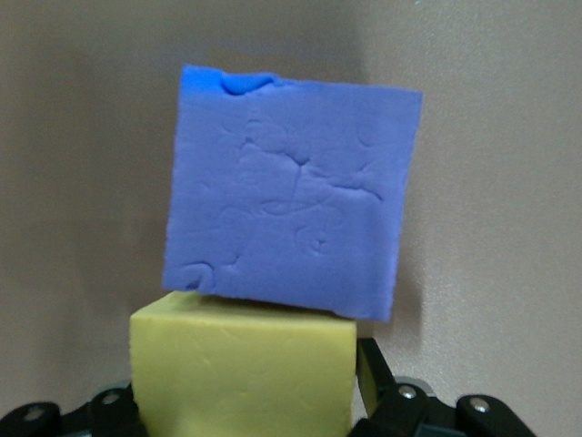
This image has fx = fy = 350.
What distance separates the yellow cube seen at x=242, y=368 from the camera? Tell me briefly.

It's about 9.8 centimeters away.

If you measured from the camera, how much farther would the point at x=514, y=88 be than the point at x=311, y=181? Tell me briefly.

The gap is 4.8 centimeters.

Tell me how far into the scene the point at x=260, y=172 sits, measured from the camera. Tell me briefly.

Roughly 9.0 centimeters.

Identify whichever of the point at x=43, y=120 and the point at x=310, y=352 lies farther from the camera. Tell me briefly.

Farther: the point at x=43, y=120

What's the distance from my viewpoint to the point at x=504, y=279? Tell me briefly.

14.2 centimeters or so.

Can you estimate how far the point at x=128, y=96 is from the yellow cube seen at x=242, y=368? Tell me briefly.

I'd say 12.4 centimeters.

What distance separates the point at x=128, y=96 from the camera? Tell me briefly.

The point at x=128, y=96 sits about 15.3 centimeters away.

